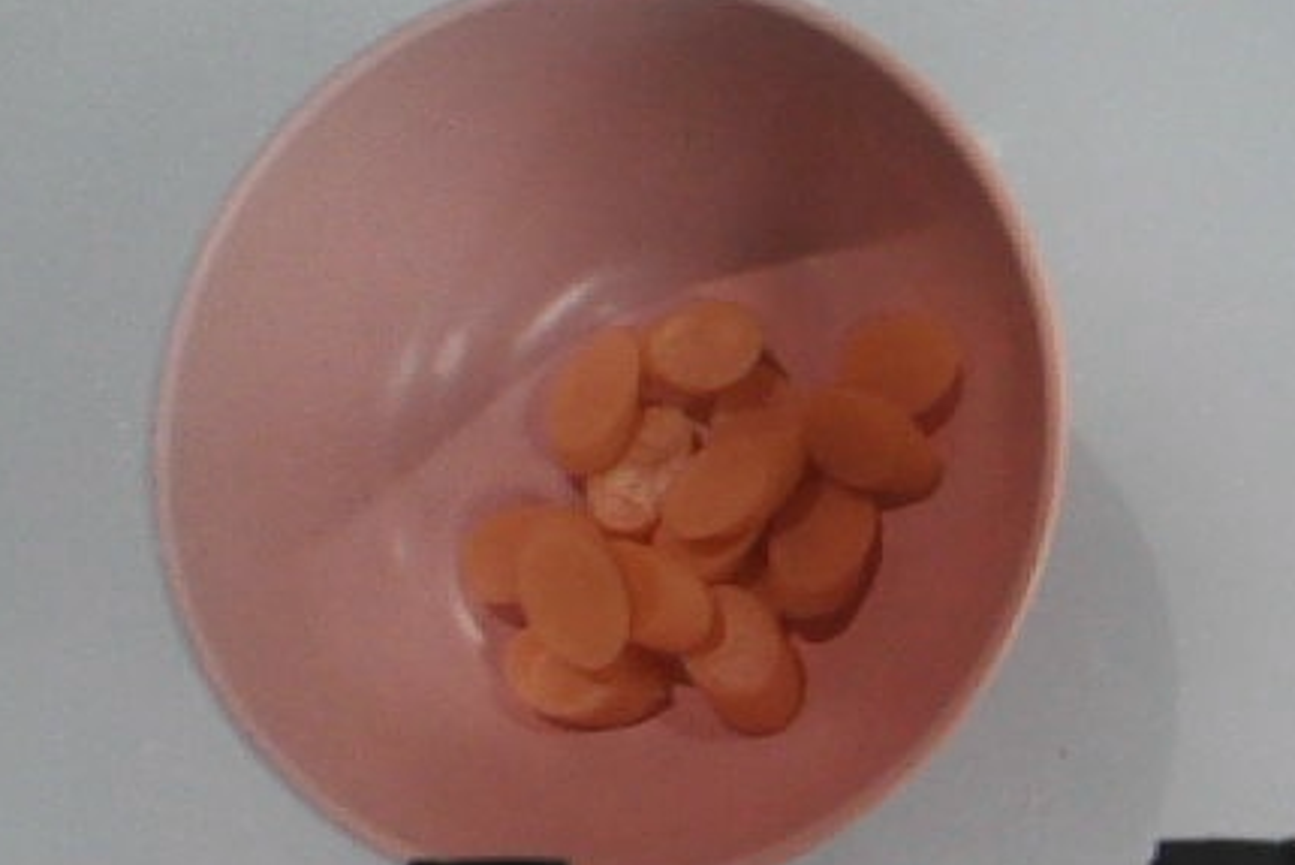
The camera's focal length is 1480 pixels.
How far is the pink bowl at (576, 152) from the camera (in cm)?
22.3
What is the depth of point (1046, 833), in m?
0.262
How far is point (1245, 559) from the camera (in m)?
0.263
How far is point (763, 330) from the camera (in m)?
0.264
